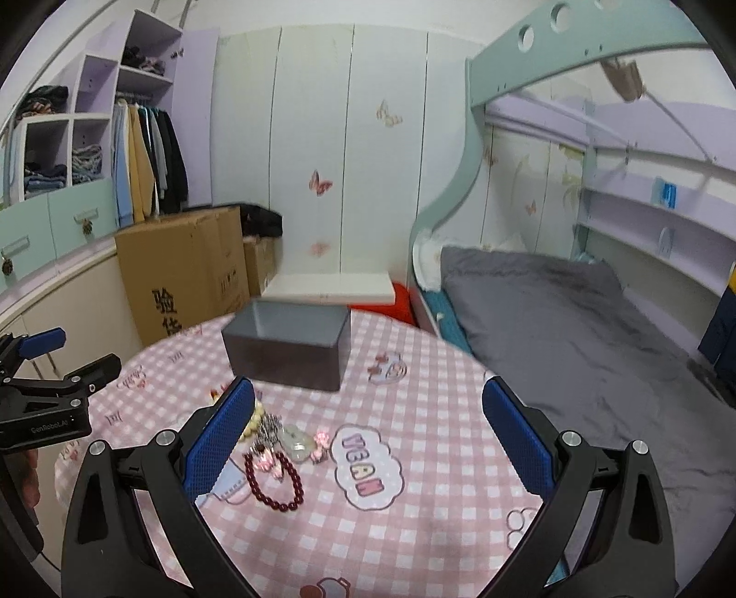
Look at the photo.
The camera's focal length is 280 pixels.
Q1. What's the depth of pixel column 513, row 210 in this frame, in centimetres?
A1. 141 centimetres

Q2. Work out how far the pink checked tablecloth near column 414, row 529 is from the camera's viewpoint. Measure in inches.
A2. 6 inches

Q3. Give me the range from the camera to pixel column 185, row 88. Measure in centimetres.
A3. 97 centimetres

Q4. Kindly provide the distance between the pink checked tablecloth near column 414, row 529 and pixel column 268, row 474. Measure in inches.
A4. 5 inches

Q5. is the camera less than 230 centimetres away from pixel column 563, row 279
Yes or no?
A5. yes

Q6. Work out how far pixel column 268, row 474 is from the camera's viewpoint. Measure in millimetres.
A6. 207 millimetres

